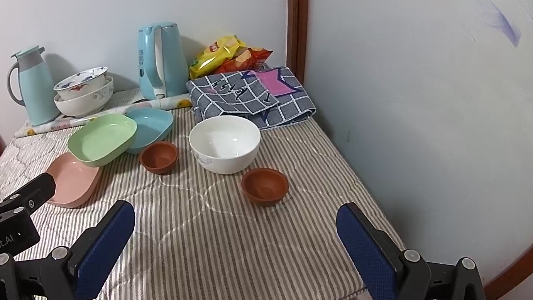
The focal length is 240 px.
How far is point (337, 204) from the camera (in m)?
0.350
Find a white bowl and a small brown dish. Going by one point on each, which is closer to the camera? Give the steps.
White bowl: pixel (223, 142), depth ≈ 44.5 cm
Small brown dish: pixel (264, 186), depth ≈ 37.4 cm
Compare the depths: 37.4 < 44.5
Closer: small brown dish
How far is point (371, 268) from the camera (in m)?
0.069
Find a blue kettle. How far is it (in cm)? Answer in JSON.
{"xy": [163, 67], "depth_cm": 57.0}
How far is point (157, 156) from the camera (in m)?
0.433
